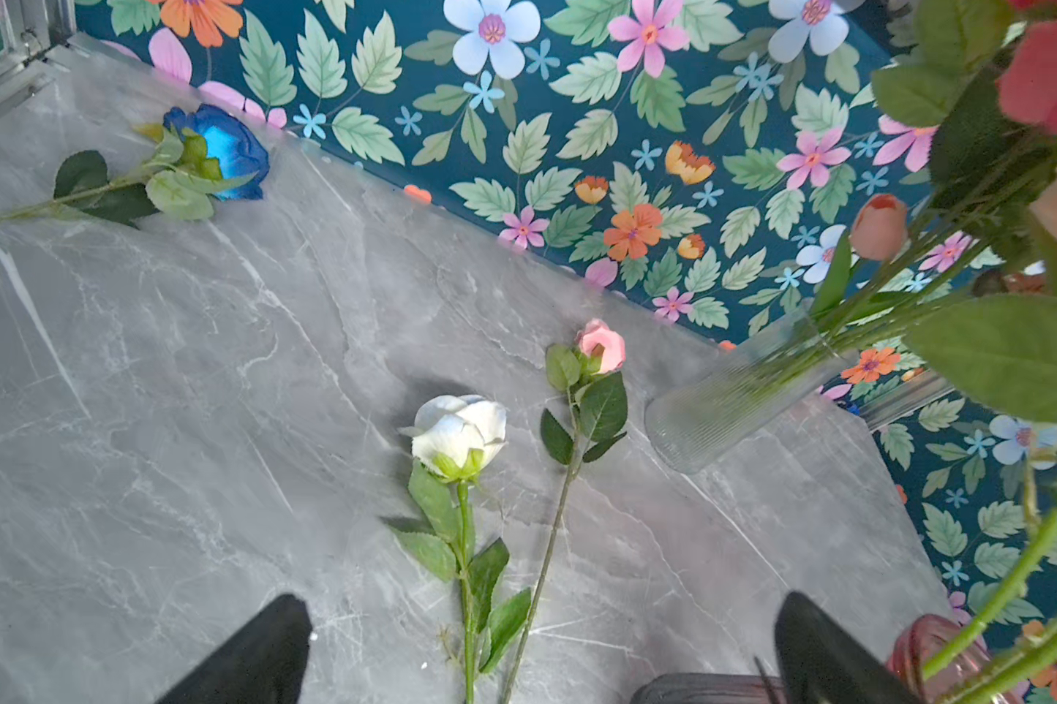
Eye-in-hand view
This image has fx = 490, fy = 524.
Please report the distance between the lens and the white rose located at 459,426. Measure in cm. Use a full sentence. The white rose located at 459,426 is at a depth of 35.4 centimeters.
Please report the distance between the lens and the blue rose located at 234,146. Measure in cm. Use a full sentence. The blue rose located at 234,146 is at a depth of 38.6 centimeters.
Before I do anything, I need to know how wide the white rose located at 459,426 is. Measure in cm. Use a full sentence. Width-wise, the white rose located at 459,426 comes in at 6.3 centimeters.
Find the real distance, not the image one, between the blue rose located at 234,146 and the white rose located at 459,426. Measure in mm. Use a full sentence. The 3D distance between the blue rose located at 234,146 and the white rose located at 459,426 comes to 274 millimeters.
